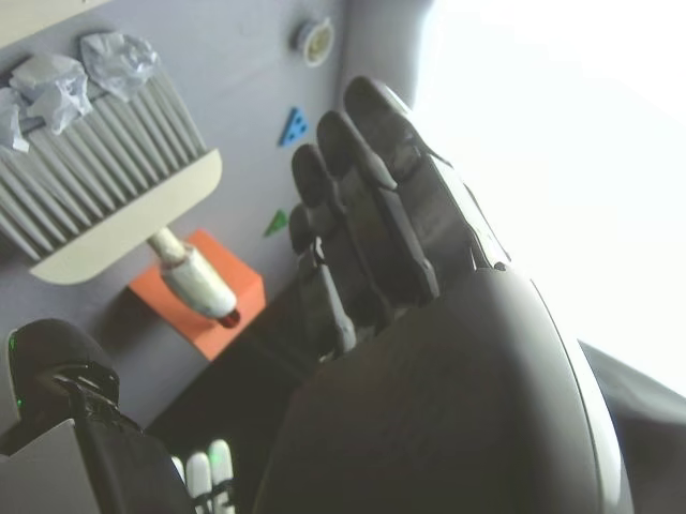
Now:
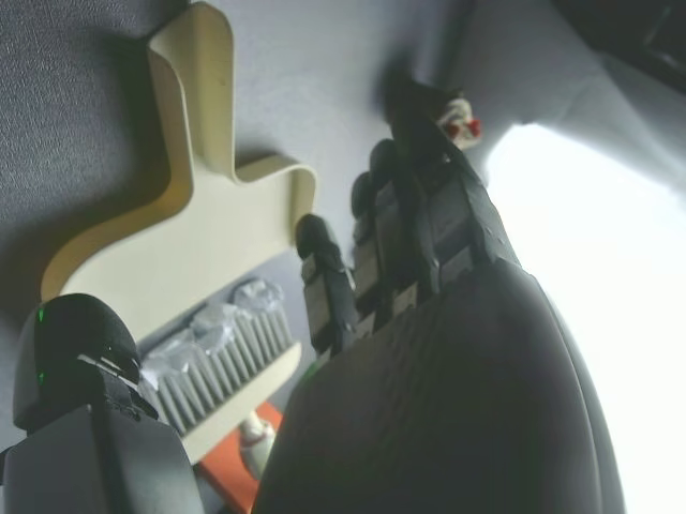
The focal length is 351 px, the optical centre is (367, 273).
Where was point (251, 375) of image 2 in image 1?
[150, 183]
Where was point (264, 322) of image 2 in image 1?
[154, 111]
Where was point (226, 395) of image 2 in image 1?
[118, 204]
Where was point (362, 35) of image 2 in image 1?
out of view
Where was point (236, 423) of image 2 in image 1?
[142, 239]
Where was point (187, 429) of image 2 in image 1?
[67, 239]
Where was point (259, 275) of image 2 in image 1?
[115, 27]
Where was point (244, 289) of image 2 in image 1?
[92, 42]
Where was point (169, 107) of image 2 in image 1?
out of view
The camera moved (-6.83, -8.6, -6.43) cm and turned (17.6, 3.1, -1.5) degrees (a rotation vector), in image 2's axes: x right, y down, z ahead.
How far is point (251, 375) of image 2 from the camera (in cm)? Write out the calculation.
In image 1: (150, 183)
Lens distortion: small
Corrected for the turn = (150, 183) rotated by (-17.6, -3.1, 1.5) degrees = (132, 286)
Disparity in x = 132 - 251 = -119 px
Pixels from centre = 132 - 367 = -235 px
Depth = (focal length × move right - pixels from centre × move ahead) / disparity = (351 × (-6.83) - (-235) × (-6.43)) / (-119) = (-2397.33 - 1511.05) / (-119) = -3908.38 / (-119) = 32.8 cm
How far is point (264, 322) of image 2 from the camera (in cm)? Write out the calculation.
In image 1: (154, 111)
Lens distortion: small
Corrected for the turn = (154, 111) rotated by (-17.6, -3.1, 1.5) degrees = (150, 220)
Disparity in x = 150 - 264 = -114 px
Pixels from centre = 150 - 367 = -217 px
Depth = (focal length × move right - pixels from centre × move ahead) / disparity = (351 × (-6.83) - (-217) × (-6.43)) / (-114) = (-2397.33 - 1395.31) / (-114) = -3792.64 / (-114) = 33.3 cm
